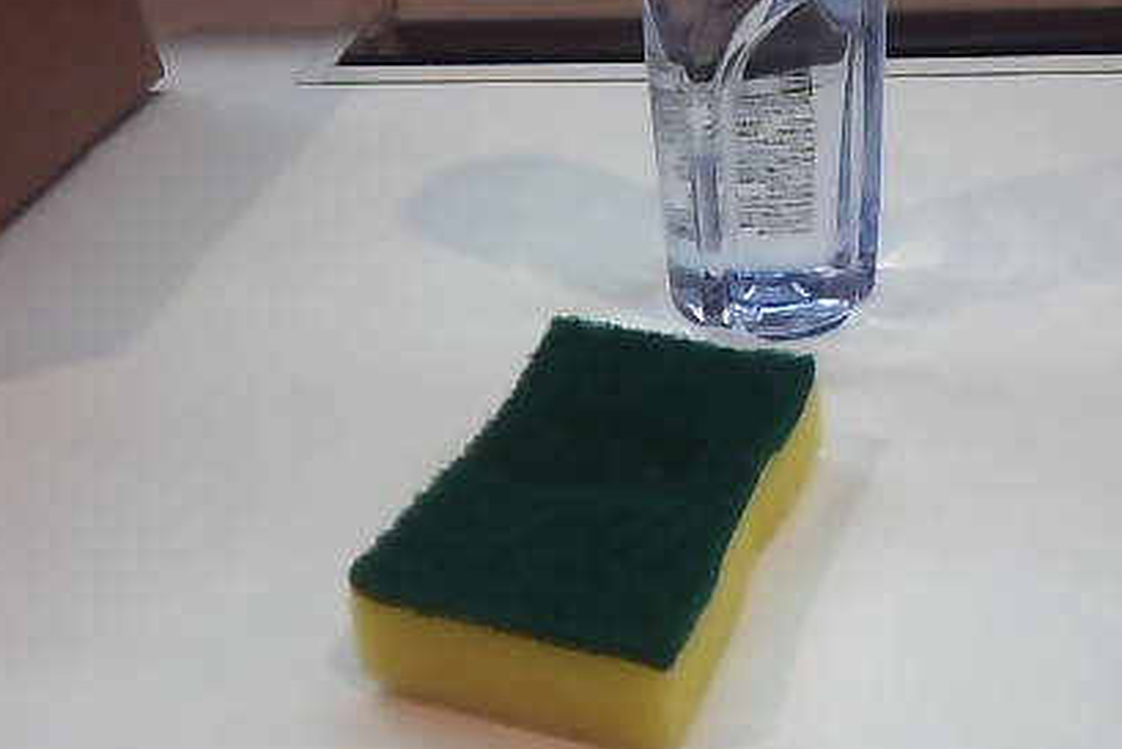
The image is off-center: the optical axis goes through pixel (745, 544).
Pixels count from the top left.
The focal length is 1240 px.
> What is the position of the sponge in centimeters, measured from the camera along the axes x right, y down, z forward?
(-3.7, 0.9, 24.5)
